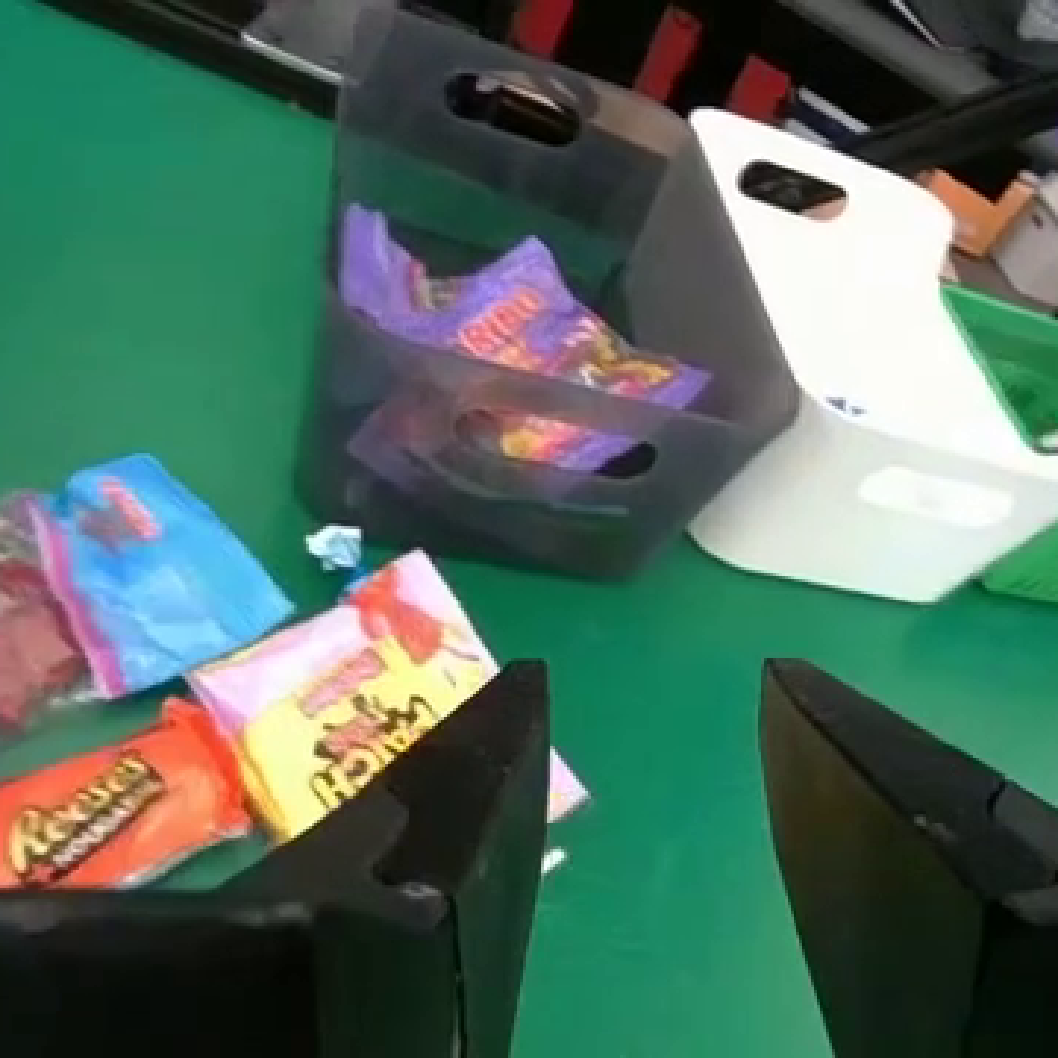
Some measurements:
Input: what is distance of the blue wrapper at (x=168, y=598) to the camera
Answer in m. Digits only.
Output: 0.24
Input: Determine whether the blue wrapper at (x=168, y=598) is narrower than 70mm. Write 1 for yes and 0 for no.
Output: 1
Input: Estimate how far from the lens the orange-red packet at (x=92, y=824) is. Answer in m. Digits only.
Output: 0.19
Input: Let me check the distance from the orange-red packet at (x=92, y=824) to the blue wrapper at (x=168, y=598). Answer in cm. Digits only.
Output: 7
